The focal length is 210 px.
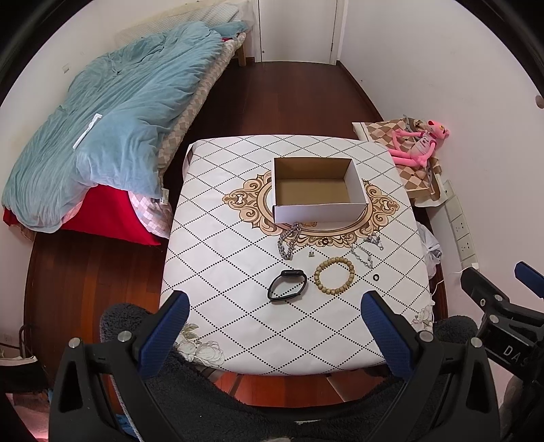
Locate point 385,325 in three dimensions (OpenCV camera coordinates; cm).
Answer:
(5.3, 4.5, 8.2)

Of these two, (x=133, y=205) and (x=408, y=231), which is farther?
(x=133, y=205)

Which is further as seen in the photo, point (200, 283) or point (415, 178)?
point (415, 178)

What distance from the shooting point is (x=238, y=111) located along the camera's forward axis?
4.361 feet

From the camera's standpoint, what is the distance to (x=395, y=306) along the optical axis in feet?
1.148

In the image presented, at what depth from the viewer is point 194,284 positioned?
37.8cm

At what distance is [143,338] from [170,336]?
1.9cm

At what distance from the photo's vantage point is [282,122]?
1.261 metres

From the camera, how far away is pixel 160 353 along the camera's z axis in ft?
0.237

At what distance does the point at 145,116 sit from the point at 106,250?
83.1cm

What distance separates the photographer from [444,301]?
2.209ft

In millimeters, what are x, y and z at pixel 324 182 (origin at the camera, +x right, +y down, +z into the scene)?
(119, -115, 473)

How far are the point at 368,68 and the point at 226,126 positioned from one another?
1.268 meters

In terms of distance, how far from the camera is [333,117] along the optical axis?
1.300m

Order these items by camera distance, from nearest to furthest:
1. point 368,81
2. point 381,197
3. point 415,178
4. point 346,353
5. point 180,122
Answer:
point 346,353
point 381,197
point 180,122
point 415,178
point 368,81

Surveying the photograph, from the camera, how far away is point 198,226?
431mm

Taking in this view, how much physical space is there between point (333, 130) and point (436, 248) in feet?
3.174
